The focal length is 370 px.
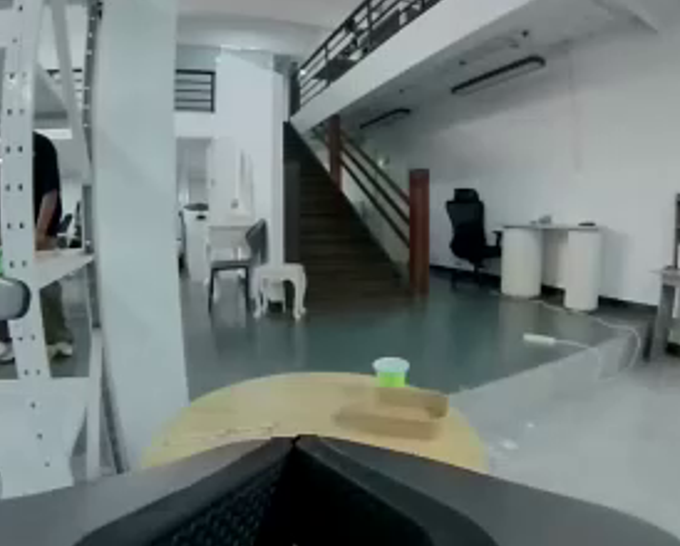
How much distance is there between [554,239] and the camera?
145.56 inches

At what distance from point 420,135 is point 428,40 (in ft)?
6.90

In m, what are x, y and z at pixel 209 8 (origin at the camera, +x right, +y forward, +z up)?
(-2.244, 5.462, 4.679)

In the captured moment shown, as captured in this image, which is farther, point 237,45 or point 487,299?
point 237,45

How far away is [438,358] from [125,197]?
1852 mm

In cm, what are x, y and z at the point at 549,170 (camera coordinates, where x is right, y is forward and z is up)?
(221.6, 360.6, 105.3)

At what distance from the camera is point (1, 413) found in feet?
2.49

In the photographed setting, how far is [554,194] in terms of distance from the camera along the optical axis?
3.61 metres

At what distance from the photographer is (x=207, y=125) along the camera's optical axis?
5.67m

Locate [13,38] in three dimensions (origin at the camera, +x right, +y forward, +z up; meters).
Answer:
(-0.512, 0.399, 0.369)

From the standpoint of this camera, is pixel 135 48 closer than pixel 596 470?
Yes

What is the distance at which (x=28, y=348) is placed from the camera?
0.48 m

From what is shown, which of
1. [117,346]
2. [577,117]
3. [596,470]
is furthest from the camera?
[577,117]

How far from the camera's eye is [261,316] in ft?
9.95

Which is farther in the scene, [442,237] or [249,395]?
[442,237]

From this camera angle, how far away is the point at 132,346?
0.97m

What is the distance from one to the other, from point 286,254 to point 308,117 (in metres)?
3.58

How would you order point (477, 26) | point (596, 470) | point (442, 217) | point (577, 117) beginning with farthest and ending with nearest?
point (442, 217), point (577, 117), point (477, 26), point (596, 470)

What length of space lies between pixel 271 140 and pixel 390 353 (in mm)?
1934

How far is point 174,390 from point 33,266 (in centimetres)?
66.4

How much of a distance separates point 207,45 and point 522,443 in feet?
25.05

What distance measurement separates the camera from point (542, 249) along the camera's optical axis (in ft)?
12.47

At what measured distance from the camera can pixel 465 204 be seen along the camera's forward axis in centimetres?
426.8
